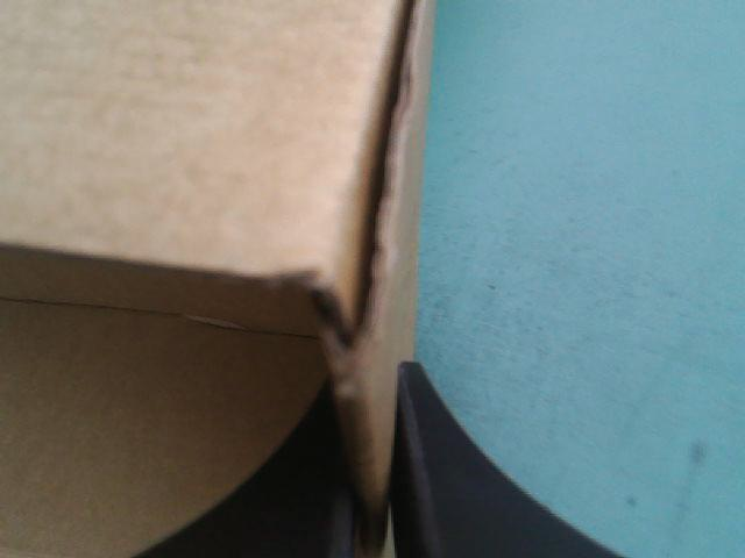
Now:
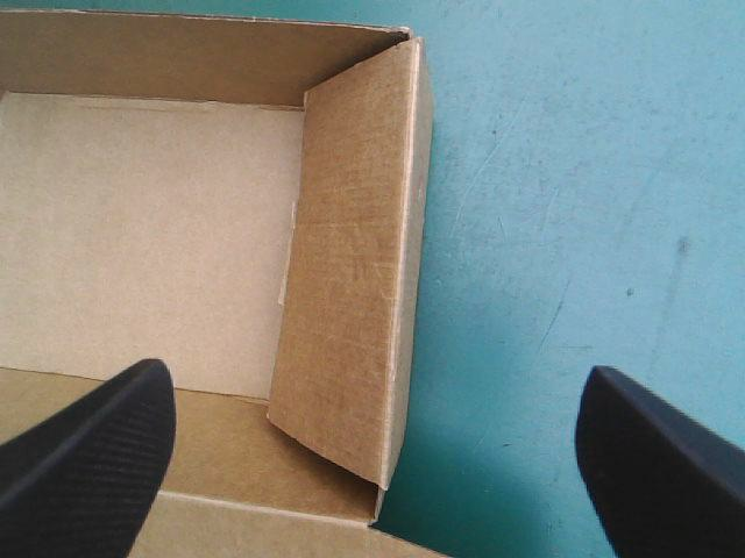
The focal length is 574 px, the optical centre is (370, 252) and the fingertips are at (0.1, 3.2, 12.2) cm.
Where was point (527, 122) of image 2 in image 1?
[530, 283]
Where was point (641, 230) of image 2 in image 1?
[650, 426]
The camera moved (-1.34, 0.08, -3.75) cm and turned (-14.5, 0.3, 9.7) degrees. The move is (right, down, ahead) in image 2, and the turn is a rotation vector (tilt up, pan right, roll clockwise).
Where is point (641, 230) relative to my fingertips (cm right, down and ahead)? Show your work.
Same point in image 1: (650, 426)
Lens distortion: small, but the parallax is too slight for a reliable depth
Depth ≈ 31.7 cm
Right of the camera ≈ 14.8 cm
Down from the camera ≈ -1.2 cm
From the fingertips = (right, down, depth) − fingertips = (14.8, -1.2, 31.7) − (0.1, 3.2, 12.2) = (14.7, -4.4, 19.5) cm
Between the fingers? no
